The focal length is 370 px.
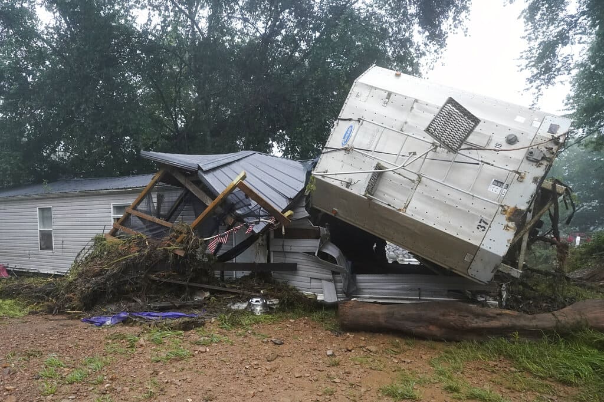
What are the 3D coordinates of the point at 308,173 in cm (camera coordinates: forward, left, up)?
(868, -14, 64)

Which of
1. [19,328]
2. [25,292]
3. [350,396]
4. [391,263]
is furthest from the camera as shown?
[391,263]

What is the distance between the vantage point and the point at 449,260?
15.9 feet

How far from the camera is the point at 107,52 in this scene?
1506cm

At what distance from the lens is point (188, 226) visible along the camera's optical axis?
6.36 meters

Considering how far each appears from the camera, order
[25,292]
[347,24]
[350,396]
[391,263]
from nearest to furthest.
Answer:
1. [350,396]
2. [25,292]
3. [391,263]
4. [347,24]

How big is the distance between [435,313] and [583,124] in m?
11.5

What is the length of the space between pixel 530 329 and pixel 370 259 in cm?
469

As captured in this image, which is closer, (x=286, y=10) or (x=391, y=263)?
(x=391, y=263)

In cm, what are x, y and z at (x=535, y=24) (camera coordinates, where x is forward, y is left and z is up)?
(1470, -921, 695)

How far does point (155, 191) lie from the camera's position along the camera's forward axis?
25.8 ft

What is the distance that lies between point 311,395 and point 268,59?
1528cm

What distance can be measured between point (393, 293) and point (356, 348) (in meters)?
1.70

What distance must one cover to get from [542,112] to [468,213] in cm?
163

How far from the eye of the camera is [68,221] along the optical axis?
10617mm

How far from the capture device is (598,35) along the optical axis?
11.6 meters

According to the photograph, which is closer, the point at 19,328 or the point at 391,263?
the point at 19,328

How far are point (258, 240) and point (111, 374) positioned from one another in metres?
3.63

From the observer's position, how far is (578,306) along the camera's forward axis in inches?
184

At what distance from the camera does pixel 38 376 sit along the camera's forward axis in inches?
153

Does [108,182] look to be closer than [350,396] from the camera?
No

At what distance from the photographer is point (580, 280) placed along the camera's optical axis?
8.26 metres

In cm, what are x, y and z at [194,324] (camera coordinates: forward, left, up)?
(545, 156, -180)
